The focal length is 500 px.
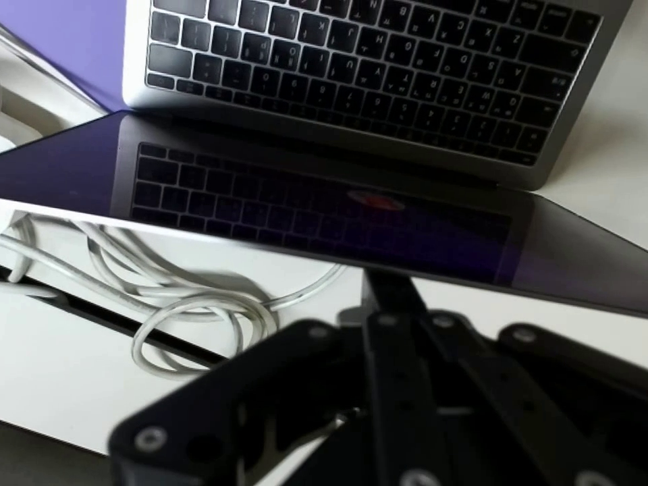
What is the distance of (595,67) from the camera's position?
337 millimetres

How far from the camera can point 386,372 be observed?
0.325ft

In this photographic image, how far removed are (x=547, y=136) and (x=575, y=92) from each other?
0.032 meters

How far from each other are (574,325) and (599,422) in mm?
384

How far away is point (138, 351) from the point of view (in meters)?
0.394

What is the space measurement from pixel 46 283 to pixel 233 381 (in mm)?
362

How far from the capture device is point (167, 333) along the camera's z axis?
420 mm

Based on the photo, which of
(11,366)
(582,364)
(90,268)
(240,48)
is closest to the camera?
(582,364)

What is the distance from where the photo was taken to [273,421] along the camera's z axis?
108mm

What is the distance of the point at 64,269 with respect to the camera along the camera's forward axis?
33.5 centimetres

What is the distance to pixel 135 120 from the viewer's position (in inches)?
11.87

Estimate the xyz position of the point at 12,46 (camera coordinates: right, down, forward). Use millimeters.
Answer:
(-202, -128, 312)

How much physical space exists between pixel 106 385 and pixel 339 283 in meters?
0.239

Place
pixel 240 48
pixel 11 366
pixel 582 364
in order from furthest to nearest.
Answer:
pixel 11 366, pixel 240 48, pixel 582 364

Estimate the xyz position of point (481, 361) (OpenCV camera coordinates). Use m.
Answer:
(0.033, 0.025, 0.105)

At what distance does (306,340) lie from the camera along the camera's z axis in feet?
0.380

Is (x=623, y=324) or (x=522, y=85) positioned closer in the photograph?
(x=522, y=85)

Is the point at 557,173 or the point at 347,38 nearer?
the point at 347,38

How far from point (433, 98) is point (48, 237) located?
0.996ft

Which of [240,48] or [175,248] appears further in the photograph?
[175,248]

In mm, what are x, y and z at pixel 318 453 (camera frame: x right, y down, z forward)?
(-1, 37, 86)

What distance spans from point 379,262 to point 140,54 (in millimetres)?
237

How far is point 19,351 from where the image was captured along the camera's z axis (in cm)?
42.6
